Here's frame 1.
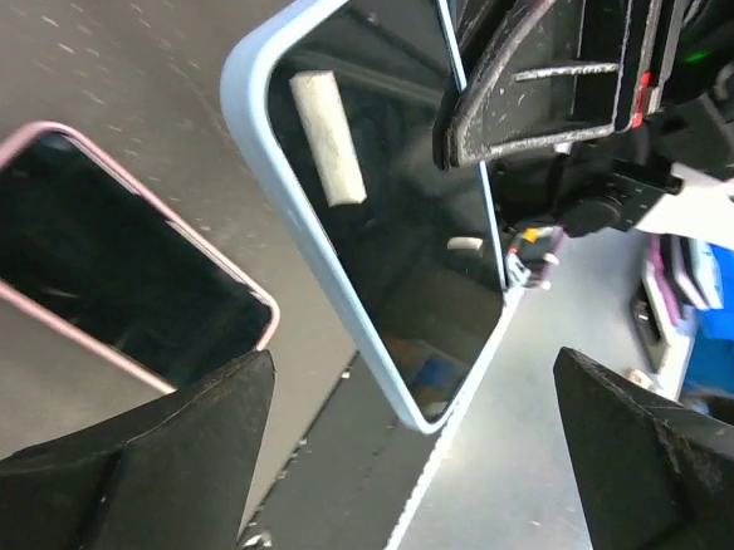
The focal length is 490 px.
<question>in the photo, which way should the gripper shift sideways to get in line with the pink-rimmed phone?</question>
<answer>left</answer>
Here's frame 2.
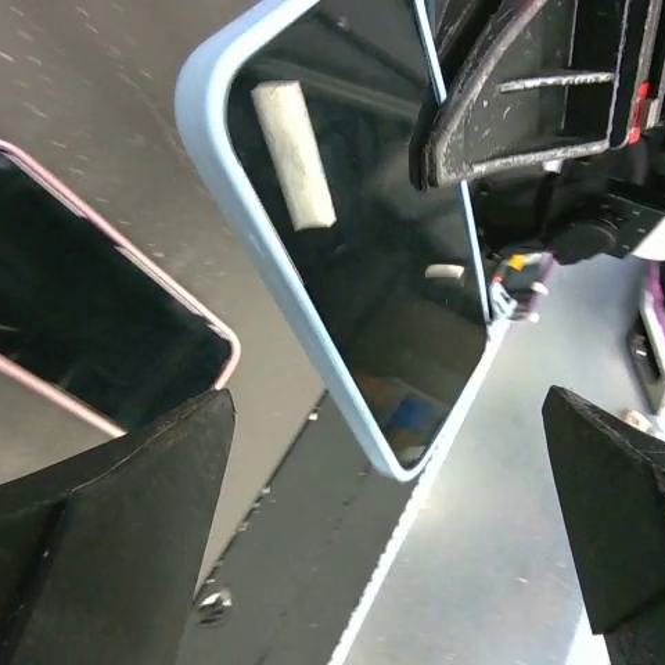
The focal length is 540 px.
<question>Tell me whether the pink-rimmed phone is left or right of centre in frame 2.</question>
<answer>left</answer>
